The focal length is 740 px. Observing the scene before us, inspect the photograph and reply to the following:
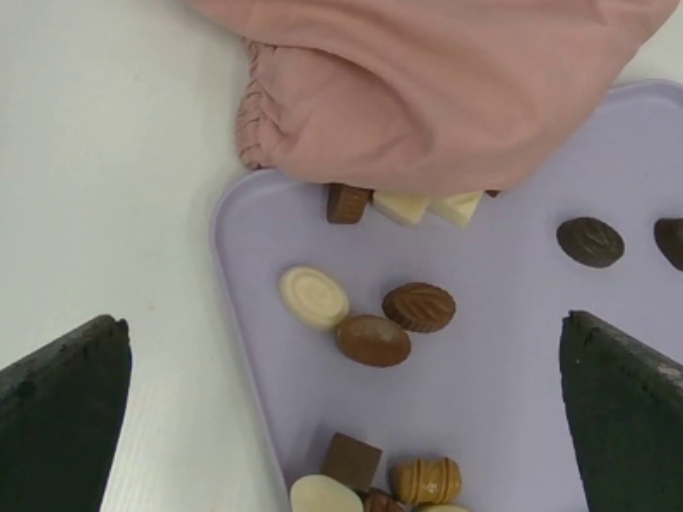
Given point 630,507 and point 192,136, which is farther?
point 192,136

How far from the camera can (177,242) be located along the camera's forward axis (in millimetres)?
368

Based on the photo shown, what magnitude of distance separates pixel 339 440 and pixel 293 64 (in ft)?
0.581

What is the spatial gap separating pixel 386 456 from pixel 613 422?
25.0 centimetres

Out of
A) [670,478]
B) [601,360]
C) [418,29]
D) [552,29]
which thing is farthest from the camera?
[552,29]

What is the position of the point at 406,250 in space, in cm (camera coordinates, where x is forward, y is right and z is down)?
(38.7, 3.4, -0.3)

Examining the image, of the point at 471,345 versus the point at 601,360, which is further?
the point at 471,345

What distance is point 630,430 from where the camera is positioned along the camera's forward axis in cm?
11.1

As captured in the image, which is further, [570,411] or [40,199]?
[40,199]

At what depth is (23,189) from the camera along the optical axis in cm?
36.2

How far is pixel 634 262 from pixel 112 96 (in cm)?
29.7

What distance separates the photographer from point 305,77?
0.347m

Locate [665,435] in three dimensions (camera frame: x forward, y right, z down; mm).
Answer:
(99, 43, 24)

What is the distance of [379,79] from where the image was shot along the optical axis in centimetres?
34.5

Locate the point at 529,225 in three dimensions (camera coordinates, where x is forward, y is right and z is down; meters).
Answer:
(0.404, 0.103, -0.017)

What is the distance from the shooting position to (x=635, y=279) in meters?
0.409

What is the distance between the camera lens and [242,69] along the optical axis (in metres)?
0.399

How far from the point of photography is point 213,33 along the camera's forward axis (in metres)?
0.401

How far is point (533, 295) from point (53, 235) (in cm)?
24.6

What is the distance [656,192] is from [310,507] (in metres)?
0.264

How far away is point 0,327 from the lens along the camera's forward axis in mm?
344

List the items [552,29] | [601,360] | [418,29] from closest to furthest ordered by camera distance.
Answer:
[601,360] < [418,29] < [552,29]

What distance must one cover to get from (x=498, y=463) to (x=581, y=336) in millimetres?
252
